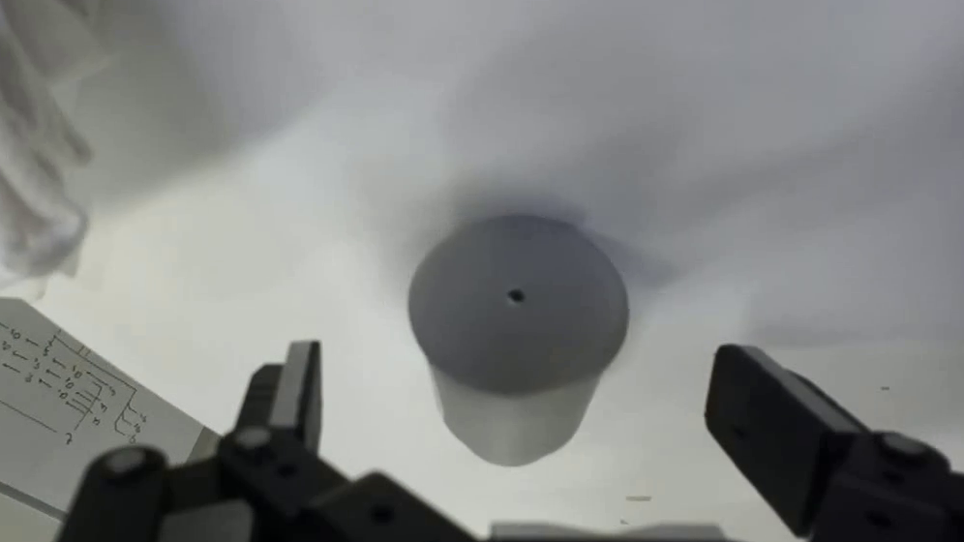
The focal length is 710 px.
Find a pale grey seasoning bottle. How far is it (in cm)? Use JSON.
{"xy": [518, 345], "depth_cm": 14.6}
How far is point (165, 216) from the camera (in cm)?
20.2
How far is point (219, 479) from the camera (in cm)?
11.2
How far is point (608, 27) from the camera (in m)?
0.124
